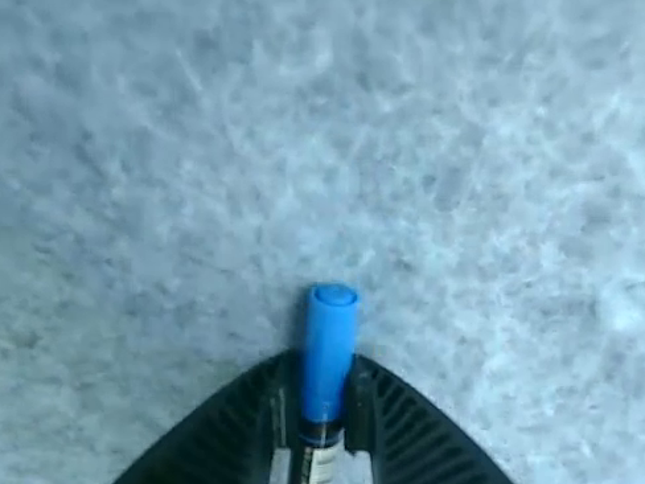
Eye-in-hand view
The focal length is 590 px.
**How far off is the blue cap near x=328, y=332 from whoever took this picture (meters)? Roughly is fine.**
0.11 m.

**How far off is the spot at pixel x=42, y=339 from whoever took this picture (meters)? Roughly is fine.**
0.12 m.

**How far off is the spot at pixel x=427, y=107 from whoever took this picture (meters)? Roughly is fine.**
0.09 m.

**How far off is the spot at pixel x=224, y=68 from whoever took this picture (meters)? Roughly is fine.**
0.08 m.

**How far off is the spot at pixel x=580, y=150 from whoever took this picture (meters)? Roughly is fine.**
0.09 m.

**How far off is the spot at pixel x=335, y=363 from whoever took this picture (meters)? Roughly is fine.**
0.11 m.

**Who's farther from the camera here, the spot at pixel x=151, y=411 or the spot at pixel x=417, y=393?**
The spot at pixel x=151, y=411.

